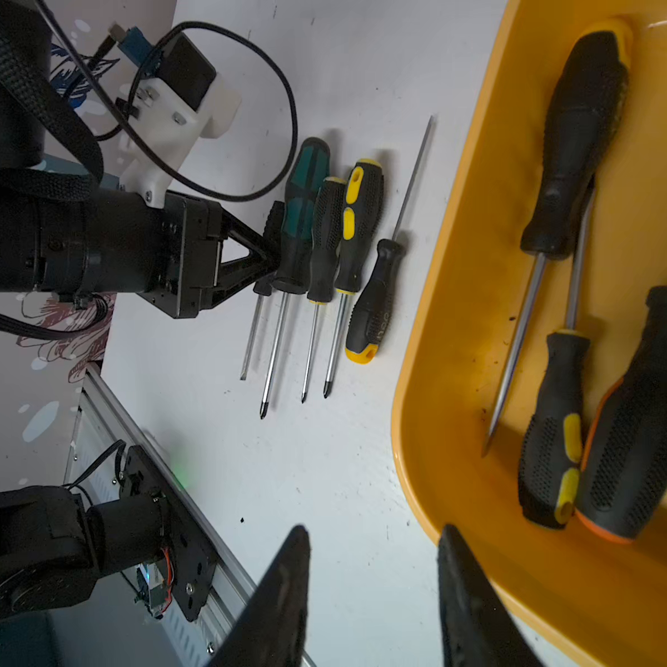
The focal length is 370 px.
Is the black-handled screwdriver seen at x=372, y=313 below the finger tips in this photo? no
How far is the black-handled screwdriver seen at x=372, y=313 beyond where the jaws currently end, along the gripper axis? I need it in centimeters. 14.8cm
